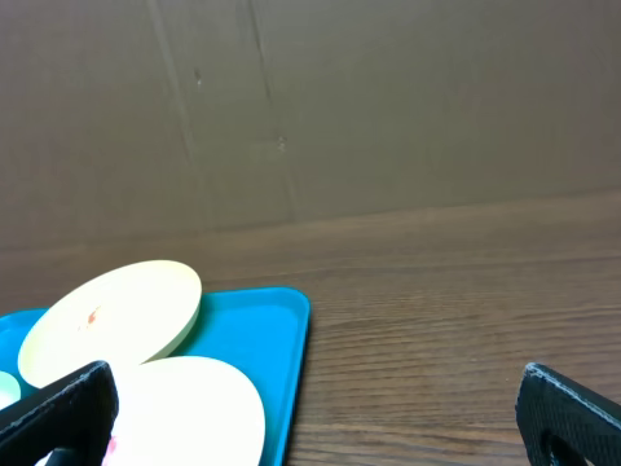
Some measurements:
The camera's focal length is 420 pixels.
I'd like to know which is nearer the camera: point 197,139 or point 16,383.
1) point 197,139 2) point 16,383
-> 2)
How far off is point 154,238 from whoever took this picture?
1) 50.7 cm 2) 25.5 cm 3) 71.6 cm 4) 36.0 cm
-> 3)
Which is at less depth: point 599,255 or point 305,264?
1) point 599,255 2) point 305,264
-> 1)
